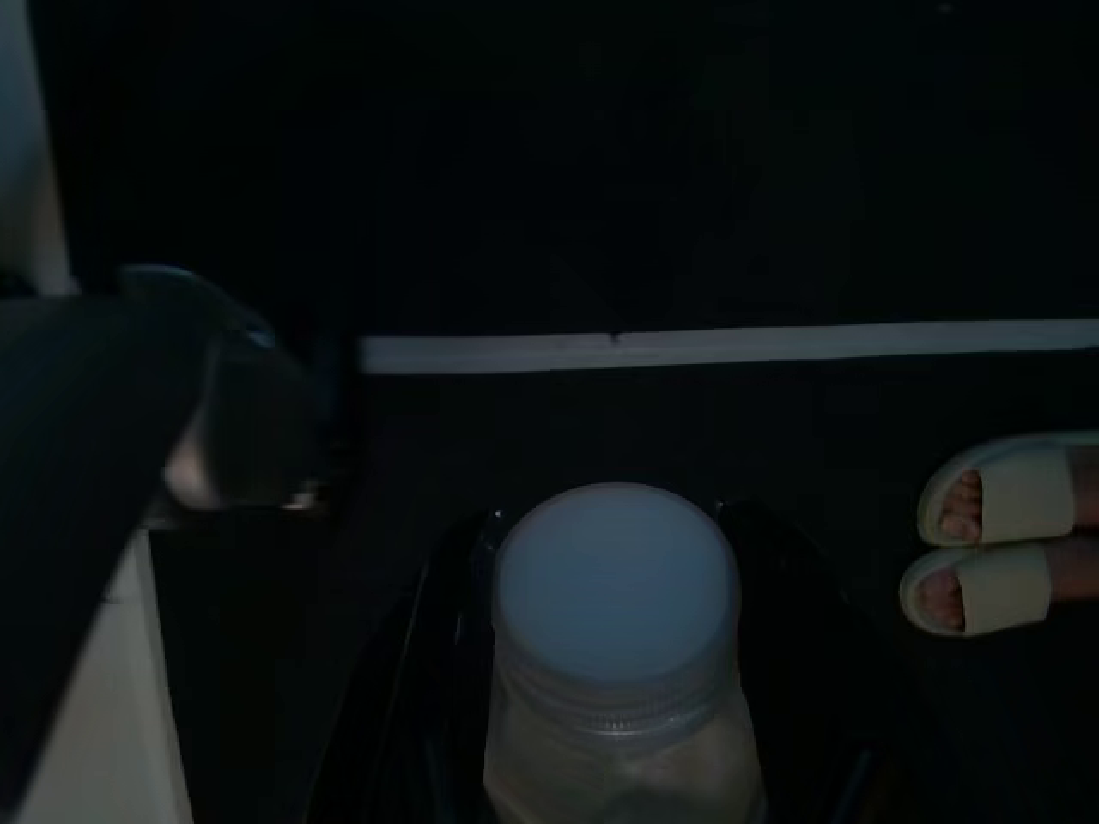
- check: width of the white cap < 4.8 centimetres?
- Yes.
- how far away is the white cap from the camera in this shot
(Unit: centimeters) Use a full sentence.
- The distance from the camera to the white cap comes out to 8.1 centimetres.
